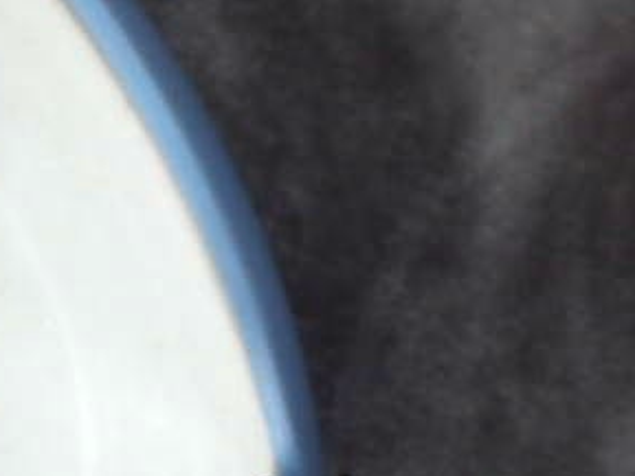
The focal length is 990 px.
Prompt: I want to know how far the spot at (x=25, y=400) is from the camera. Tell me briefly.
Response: Looks like 0.143 metres.

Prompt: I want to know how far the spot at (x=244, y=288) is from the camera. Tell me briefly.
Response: Looks like 0.110 metres.

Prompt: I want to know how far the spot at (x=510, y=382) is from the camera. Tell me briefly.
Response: Looks like 0.117 metres.

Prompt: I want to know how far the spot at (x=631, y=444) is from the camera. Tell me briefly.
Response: Looks like 0.112 metres.

